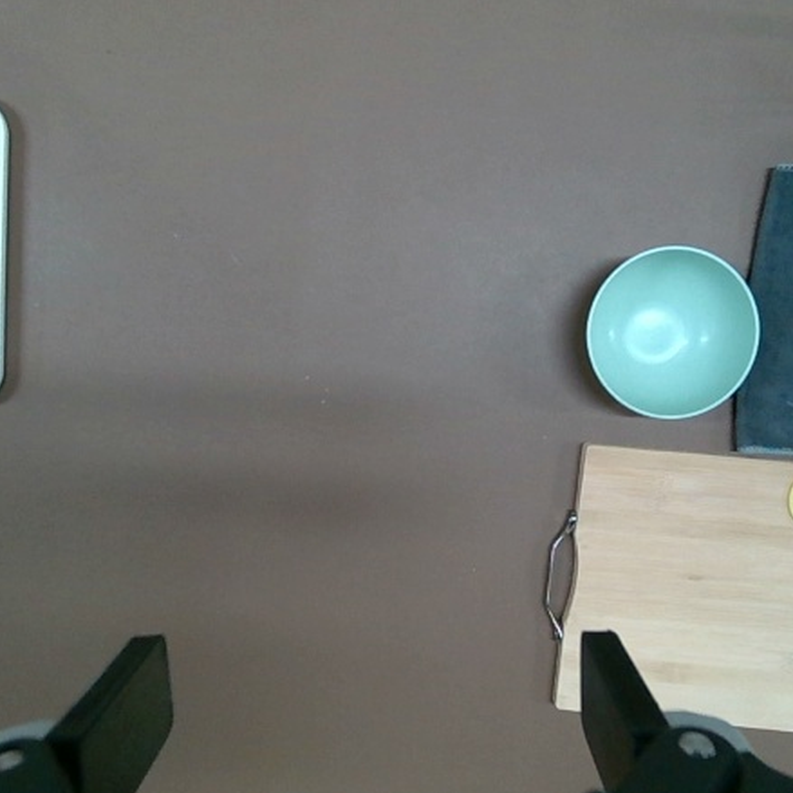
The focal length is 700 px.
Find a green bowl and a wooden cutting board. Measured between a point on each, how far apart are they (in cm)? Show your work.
Green bowl: pixel (674, 322), depth: about 57.3 cm
Wooden cutting board: pixel (727, 602), depth: about 59.4 cm
Offset across the image: about 24.3 cm
Depth offset = 59.4 - 57.3 = 2.1 cm
Total distance = sqrt(offset across the image^2 + depth offset^2) = sqrt(24.3^2 + 2.1^2) = 24.4 cm
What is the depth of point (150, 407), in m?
0.600
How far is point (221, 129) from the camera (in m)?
0.578
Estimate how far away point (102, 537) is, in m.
0.611
